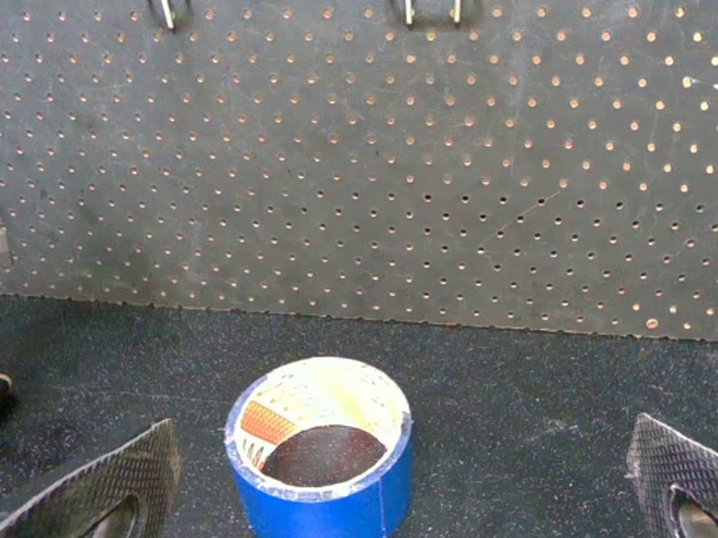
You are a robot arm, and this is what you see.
1. Gripper should close in on the blue tape roll. Down or up in the image?
down
2. Vertically in the image, from the blue tape roll to the pegboard near (584, 166): up or down?
up
3. Does moving the pegboard near (584, 166) to where the blue tape roll is mean moving it farther from the camera or closer to the camera?
closer
4. In the camera view, which horizontal direction from the gripper is the pegboard near (584, 166) in?
right
5. In the picture, would the pegboard near (584, 166) be moved right or left to get to the blue tape roll?
left
